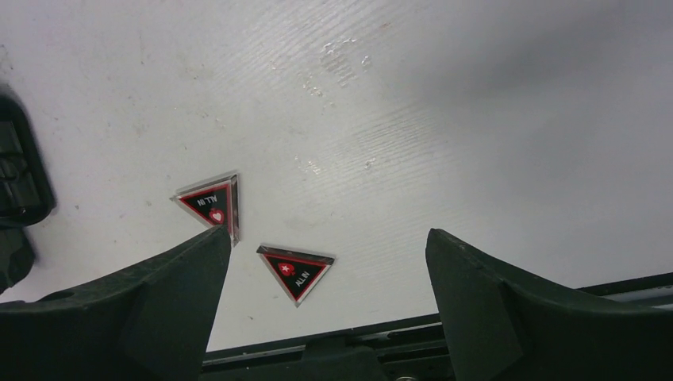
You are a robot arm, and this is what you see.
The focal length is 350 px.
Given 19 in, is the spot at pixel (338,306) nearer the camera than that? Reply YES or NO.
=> YES
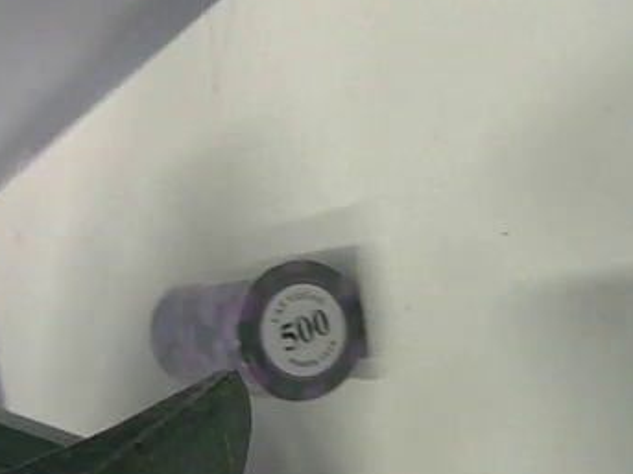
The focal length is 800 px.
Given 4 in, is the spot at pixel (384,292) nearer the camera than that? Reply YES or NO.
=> NO
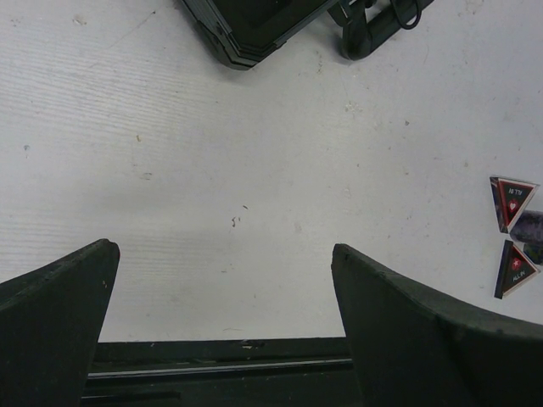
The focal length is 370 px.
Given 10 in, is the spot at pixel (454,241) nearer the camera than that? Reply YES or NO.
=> NO
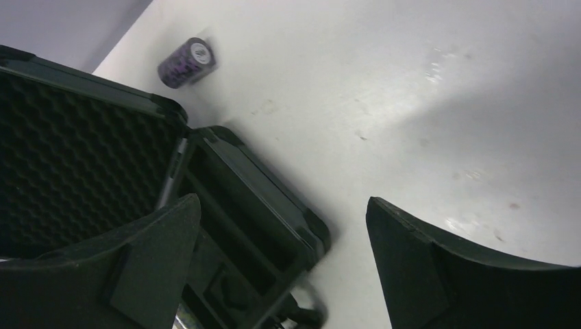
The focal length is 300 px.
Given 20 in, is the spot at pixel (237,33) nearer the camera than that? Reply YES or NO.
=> YES
